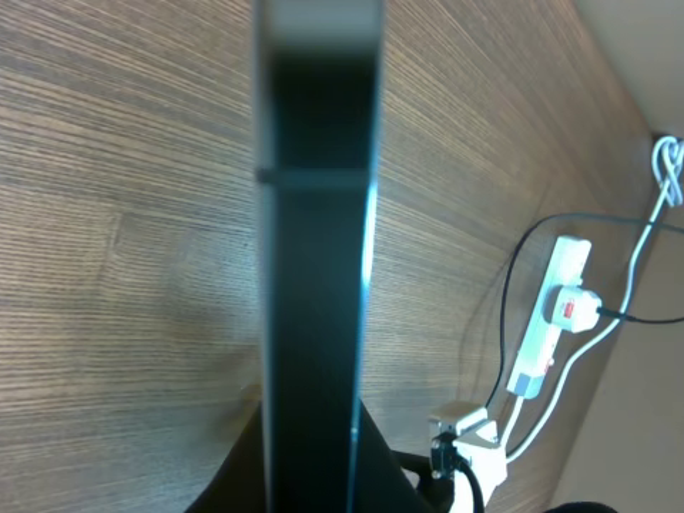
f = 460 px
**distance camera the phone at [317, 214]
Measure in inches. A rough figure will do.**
About 2 in

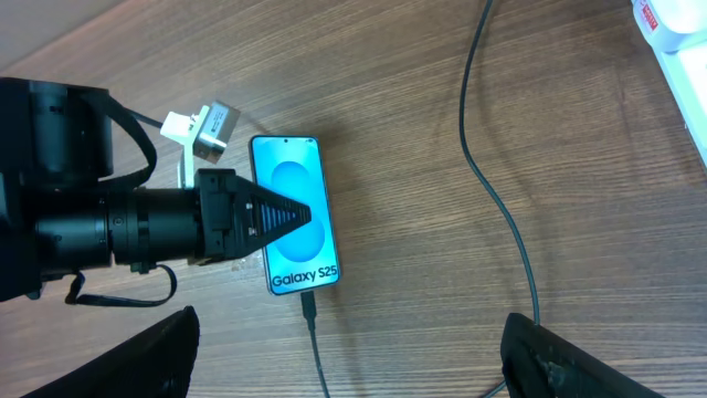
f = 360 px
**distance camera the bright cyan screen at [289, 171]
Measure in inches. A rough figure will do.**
About 13 in

